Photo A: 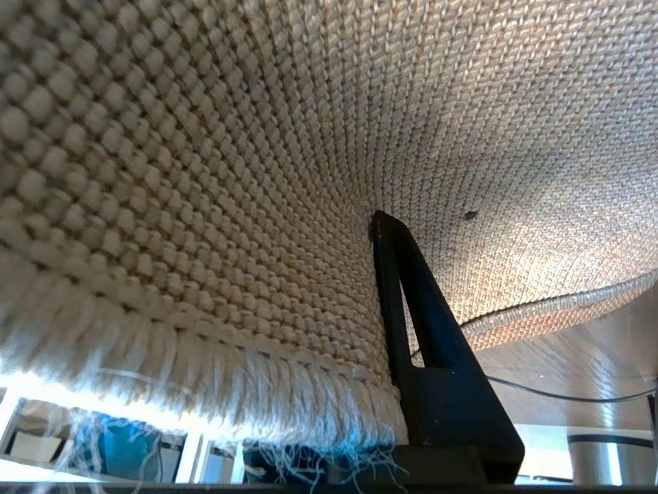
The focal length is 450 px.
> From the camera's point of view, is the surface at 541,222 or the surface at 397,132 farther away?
The surface at 541,222.
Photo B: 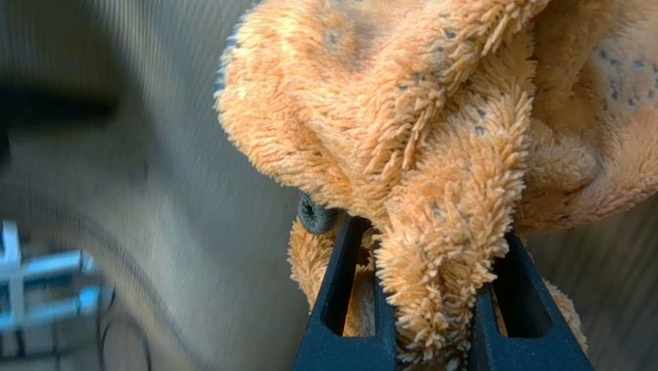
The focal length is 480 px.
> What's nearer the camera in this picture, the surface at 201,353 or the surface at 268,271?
The surface at 268,271.
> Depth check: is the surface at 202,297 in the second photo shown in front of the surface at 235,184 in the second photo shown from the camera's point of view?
No.
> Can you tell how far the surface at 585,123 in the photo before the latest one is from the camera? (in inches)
About 4.7 in.
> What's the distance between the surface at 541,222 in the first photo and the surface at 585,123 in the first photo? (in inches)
About 1.5 in.
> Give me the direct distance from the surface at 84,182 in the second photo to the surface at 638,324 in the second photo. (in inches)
About 11.8 in.
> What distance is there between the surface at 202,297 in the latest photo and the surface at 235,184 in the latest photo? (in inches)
About 3.6 in.
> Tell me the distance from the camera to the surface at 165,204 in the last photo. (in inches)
About 10.9 in.
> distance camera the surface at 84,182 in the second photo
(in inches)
About 11.7 in.
